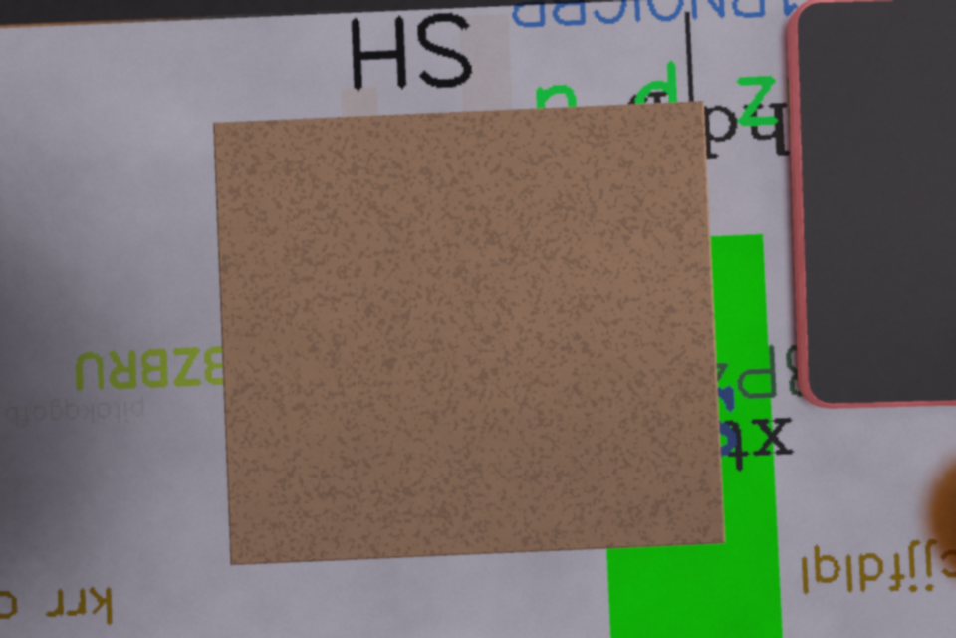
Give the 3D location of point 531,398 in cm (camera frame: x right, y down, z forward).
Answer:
(1.8, 2.6, 37.2)

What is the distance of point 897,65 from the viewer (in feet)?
1.369

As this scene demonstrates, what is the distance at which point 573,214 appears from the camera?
374 millimetres

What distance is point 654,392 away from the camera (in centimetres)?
37.2

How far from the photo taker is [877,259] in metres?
0.416

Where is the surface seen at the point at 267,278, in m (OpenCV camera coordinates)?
(-0.071, -0.014, 0.373)

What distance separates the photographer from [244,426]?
0.372 metres

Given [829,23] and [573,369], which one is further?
[829,23]

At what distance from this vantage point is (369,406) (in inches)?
14.66

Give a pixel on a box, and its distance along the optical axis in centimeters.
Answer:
(467, 333), 37.3 centimeters

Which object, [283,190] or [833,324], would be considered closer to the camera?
[283,190]

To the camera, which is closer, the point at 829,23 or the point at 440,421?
the point at 440,421

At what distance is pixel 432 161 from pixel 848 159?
6.29 inches

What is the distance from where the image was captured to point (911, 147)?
0.417m

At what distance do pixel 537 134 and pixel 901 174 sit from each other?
0.476 ft

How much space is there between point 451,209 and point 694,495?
0.125 m

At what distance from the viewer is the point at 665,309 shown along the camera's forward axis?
0.373 metres

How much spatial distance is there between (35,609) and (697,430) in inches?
10.10
